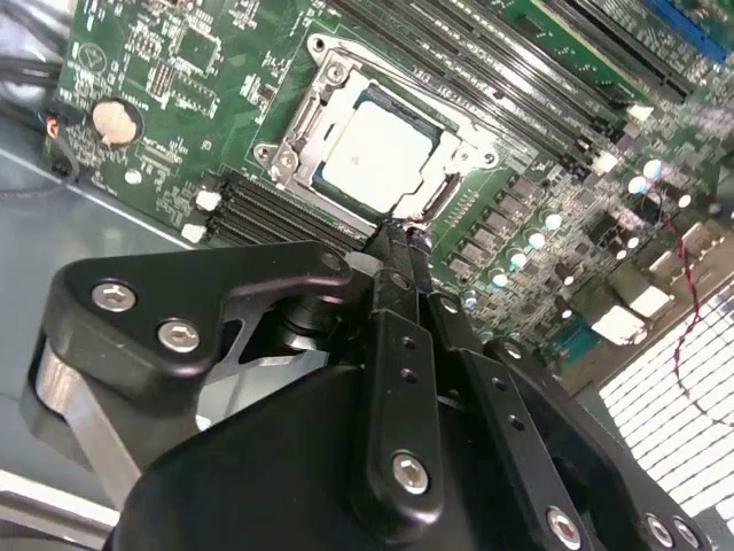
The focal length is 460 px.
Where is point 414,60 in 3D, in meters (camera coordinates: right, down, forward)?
(0.022, -0.092, 0.197)

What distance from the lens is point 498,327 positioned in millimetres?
269

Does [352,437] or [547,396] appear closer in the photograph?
[352,437]

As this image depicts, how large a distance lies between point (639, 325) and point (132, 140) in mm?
267

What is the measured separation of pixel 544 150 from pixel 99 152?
0.217 m

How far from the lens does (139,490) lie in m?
0.053

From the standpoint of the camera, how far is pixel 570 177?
221mm

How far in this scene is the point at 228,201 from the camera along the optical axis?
0.227m

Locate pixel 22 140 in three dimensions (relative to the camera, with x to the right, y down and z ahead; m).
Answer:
(-0.174, -0.068, 0.229)

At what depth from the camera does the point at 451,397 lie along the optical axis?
0.312 ft

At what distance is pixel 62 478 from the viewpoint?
12.2cm

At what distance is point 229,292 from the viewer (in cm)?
8.3

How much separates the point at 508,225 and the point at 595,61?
0.086 metres

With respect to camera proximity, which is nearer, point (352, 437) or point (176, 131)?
point (352, 437)

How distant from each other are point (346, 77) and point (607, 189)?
13.8 centimetres

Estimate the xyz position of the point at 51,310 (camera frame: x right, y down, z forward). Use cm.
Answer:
(-4.7, 0.5, 6.7)

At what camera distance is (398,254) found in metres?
0.141

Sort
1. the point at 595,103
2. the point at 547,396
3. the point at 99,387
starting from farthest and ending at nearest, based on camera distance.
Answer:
the point at 595,103 > the point at 547,396 > the point at 99,387

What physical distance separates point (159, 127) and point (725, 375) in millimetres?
276

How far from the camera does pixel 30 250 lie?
18.5 centimetres

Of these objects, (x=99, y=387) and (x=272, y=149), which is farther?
(x=272, y=149)

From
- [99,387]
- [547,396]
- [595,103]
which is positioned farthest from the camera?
[595,103]

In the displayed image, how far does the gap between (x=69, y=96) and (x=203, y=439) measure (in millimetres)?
218
